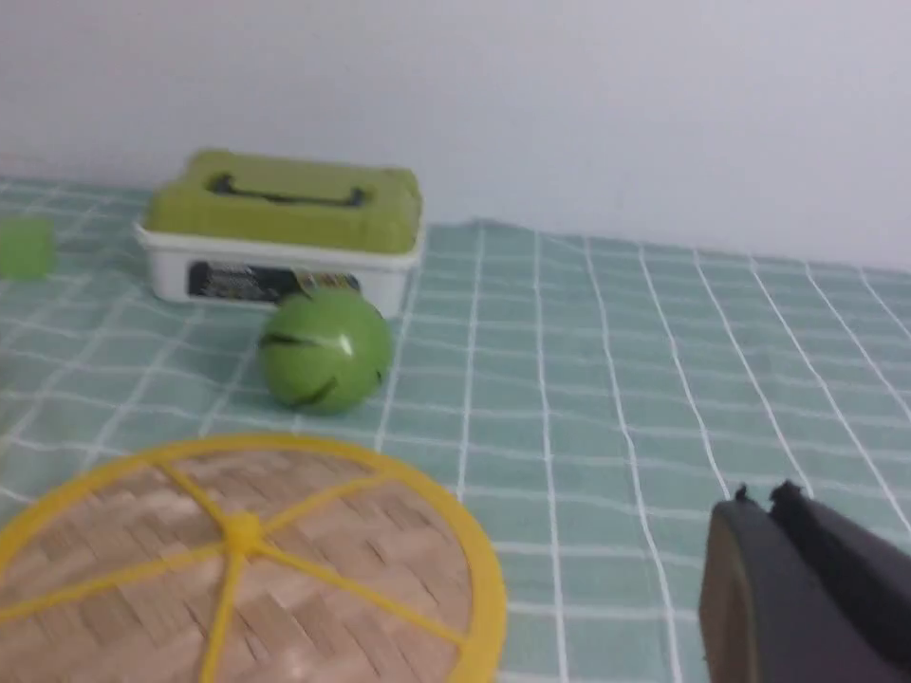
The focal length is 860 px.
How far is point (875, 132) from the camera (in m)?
0.728
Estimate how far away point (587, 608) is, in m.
0.382
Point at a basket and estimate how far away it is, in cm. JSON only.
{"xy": [248, 556], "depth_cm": 34.8}
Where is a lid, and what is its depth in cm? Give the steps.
Pixel: (252, 197)
Edge pixels: (160, 188), (419, 213)
Size in pixels = √((419 - 160)² + (213 - 188)²) = 260 px
Real size ≈ 18.1 cm
Depth = focal length × real size / size in pixels = 860 × 18.1 / 260 = 59.9 cm
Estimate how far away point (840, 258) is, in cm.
78.2
